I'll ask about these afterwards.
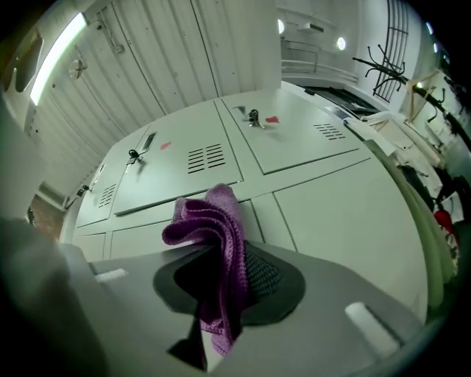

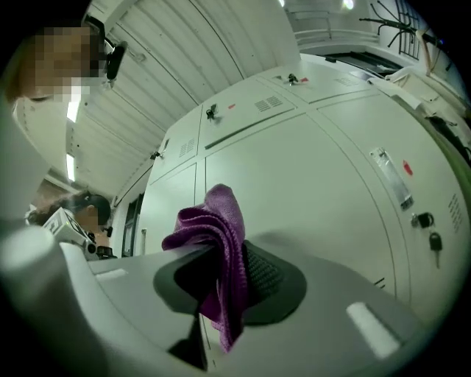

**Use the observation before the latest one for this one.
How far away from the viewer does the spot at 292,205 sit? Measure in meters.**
0.133 meters

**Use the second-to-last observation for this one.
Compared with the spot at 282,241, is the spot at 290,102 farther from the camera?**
yes

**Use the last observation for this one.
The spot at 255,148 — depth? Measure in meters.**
0.219 meters

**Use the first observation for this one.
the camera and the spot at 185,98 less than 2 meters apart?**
yes

